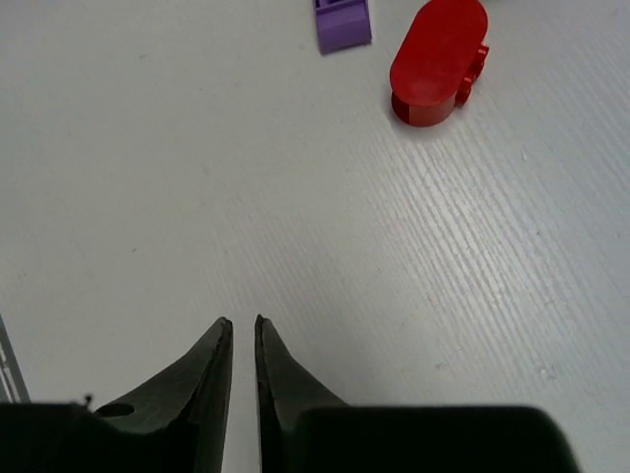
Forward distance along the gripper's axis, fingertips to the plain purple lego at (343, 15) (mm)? 211 millimeters
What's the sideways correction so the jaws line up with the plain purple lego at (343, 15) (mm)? right 53 millimeters
